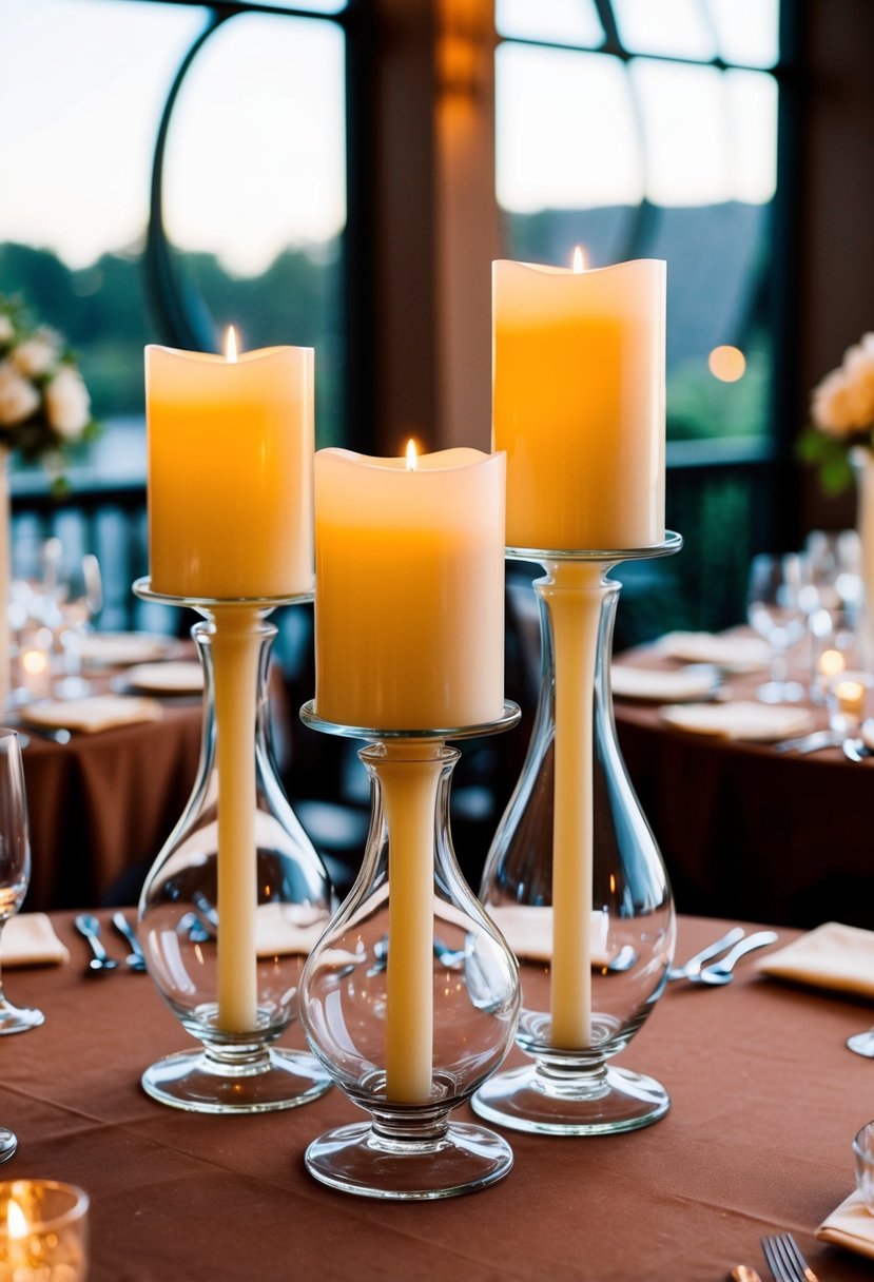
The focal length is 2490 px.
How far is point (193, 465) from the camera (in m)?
1.524
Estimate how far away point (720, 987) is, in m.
1.691
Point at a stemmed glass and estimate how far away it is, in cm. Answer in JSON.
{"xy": [777, 619], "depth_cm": 293.2}
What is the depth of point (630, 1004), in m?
1.533
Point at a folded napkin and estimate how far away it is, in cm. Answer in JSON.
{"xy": [739, 721], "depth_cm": 264.4}
